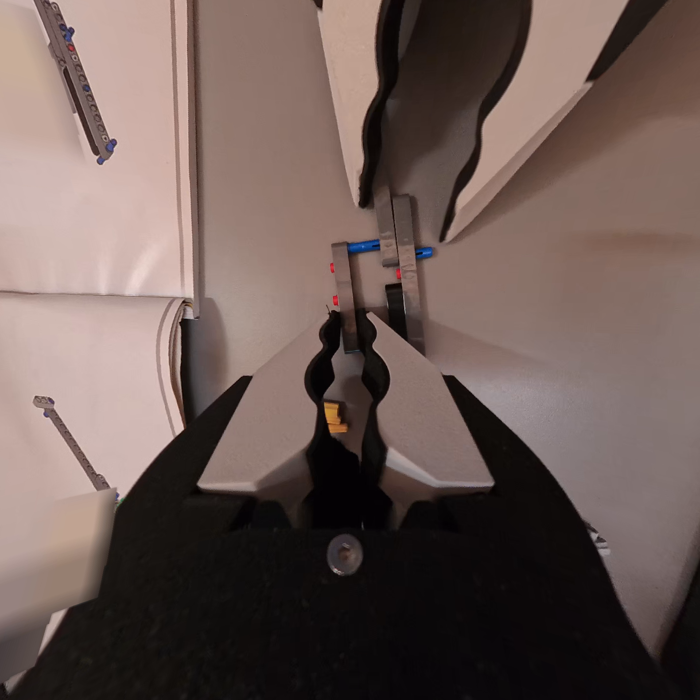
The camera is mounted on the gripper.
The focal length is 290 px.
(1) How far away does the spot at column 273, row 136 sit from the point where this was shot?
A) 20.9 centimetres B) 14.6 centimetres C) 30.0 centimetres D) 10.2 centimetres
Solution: B
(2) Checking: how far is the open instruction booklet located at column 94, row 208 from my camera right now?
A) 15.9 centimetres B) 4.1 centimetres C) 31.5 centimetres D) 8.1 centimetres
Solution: A
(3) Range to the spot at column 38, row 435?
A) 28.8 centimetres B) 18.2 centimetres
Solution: B
